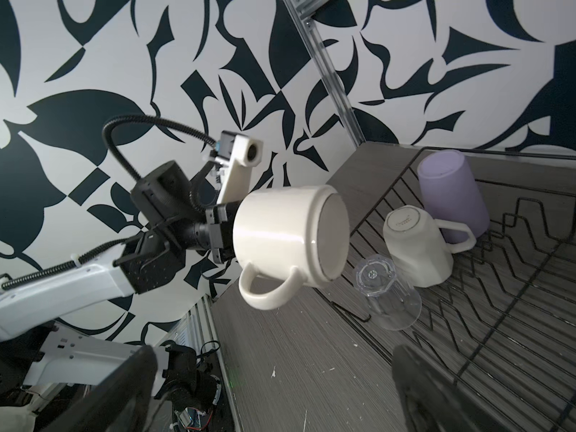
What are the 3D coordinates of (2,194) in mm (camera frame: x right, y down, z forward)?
(-606, -42, 485)

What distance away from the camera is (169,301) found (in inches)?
29.13

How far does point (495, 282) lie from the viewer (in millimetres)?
368

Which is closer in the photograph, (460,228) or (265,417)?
(460,228)

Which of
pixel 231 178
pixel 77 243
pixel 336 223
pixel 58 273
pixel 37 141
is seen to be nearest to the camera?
pixel 336 223

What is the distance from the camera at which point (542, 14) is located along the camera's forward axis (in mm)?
356

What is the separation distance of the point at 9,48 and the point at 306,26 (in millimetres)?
633

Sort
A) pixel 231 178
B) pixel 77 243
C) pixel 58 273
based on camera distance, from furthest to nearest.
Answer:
pixel 77 243, pixel 58 273, pixel 231 178

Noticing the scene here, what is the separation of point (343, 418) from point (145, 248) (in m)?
0.38

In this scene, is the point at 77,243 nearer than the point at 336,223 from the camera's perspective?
No

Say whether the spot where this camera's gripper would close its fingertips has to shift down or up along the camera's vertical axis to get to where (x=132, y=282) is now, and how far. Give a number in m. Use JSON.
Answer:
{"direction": "down", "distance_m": 0.036}

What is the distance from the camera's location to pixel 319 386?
41.7 cm

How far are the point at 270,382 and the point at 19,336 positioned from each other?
15.89 inches

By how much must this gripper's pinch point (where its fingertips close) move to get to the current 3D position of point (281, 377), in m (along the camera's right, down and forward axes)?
(-0.010, 0.242, 0.372)

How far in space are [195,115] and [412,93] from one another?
1.727ft

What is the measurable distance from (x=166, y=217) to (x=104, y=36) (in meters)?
0.46

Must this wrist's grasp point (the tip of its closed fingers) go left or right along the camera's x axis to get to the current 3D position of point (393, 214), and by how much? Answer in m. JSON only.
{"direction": "right", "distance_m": 0.163}

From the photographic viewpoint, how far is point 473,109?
0.50 metres

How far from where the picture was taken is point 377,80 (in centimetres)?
63.0

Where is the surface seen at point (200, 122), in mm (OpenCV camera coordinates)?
(-227, -224, 616)

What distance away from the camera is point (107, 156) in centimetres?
54.9

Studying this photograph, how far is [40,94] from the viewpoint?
0.47 meters

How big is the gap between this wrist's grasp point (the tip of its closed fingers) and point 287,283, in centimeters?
8.2

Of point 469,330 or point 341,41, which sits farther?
point 341,41

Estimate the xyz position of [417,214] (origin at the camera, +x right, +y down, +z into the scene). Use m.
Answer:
(0.184, -0.002, 0.352)

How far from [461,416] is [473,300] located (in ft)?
1.27

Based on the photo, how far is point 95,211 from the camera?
572 millimetres
